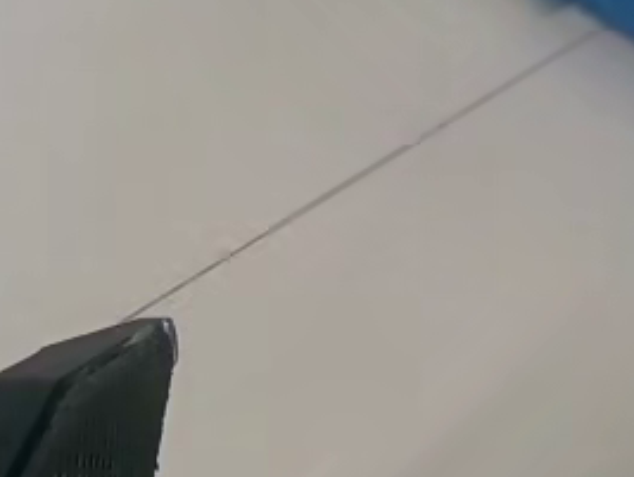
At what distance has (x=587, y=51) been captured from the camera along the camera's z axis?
0.292 m

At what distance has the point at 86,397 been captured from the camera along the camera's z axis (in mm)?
80

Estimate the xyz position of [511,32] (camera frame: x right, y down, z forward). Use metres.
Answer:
(0.065, -0.069, 0.307)

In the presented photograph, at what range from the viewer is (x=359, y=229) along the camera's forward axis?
0.263 m

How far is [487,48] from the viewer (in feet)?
1.000

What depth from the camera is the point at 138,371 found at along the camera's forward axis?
0.306 ft

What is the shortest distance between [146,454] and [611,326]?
15.1cm

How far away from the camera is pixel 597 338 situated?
217 millimetres

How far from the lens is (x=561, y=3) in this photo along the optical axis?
0.312m

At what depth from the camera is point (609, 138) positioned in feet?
0.862

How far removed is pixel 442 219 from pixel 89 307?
0.101m

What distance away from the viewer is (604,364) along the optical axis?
211 millimetres

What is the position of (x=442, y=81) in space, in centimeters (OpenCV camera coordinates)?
(4.1, -5.0, 29.9)

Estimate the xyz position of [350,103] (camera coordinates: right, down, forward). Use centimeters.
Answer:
(1.1, -4.3, 30.3)
